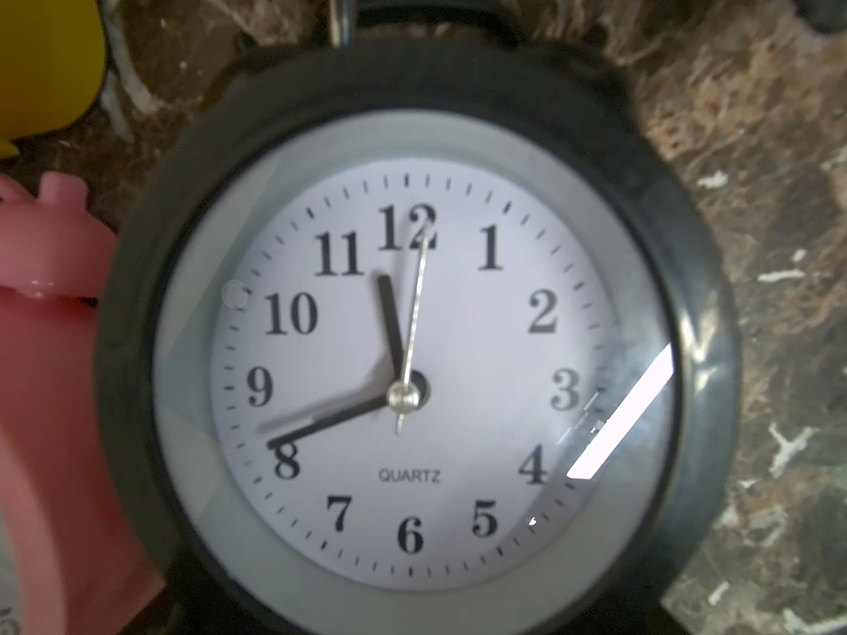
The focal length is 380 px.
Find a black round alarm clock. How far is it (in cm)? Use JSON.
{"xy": [383, 228], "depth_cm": 6.5}
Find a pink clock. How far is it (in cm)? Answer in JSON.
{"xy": [8, 349], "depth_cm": 7.2}
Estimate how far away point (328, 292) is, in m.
0.067
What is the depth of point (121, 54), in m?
0.094
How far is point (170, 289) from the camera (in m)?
0.061
